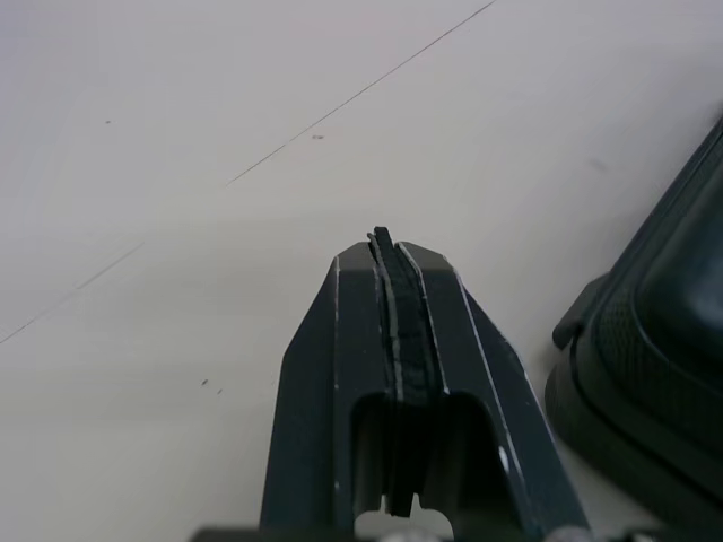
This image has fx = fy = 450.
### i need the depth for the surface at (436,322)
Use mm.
62 mm

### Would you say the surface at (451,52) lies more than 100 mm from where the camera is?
yes

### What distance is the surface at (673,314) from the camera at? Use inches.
3.2 in

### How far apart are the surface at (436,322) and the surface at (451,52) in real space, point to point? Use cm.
18.4 cm

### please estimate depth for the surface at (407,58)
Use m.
0.208 m

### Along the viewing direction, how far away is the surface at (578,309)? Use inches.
4.4 in

